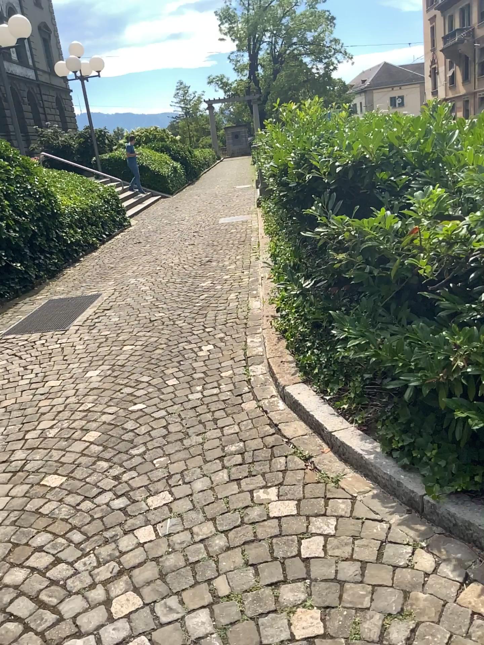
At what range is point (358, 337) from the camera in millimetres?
2359

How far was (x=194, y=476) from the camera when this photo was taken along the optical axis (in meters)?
2.47

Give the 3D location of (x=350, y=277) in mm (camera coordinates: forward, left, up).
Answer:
(2699, -551, 193)

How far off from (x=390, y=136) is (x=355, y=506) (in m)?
1.68

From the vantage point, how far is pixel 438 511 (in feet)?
6.50

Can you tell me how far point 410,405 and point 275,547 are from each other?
0.80m

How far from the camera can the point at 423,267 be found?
2.16 meters

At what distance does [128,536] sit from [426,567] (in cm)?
112

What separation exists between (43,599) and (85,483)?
0.68 metres

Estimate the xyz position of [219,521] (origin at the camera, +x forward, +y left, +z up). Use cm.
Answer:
(215, 9, -82)

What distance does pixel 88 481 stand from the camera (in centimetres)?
253

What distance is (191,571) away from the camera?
1.90m

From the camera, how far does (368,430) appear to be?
8.12 feet

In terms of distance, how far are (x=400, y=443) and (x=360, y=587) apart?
682 millimetres

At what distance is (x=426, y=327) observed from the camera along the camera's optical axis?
2080 mm

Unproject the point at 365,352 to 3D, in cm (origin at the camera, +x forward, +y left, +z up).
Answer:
(236, -55, -16)

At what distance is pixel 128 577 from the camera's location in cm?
191
